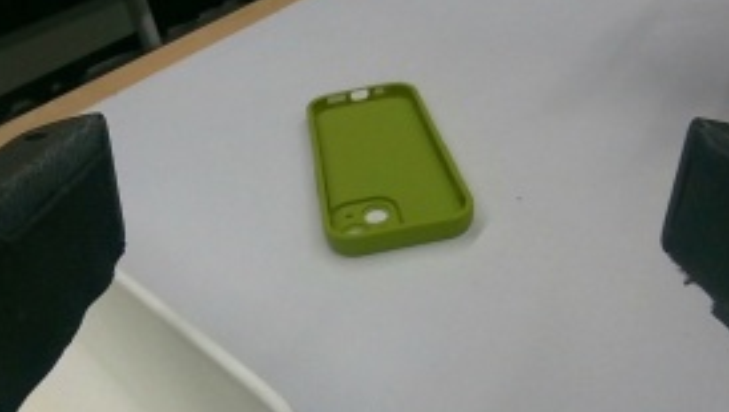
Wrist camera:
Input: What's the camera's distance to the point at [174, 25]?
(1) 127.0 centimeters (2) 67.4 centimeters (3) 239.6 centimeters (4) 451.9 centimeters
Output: 3
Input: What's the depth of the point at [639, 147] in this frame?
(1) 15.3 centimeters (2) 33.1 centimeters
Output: 2
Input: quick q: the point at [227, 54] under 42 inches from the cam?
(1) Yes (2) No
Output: 1
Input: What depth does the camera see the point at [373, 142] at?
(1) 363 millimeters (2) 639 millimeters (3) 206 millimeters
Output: 1
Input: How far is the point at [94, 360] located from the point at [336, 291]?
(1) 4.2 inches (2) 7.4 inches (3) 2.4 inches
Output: 1
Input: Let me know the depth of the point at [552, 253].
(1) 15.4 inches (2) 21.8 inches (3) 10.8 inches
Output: 3
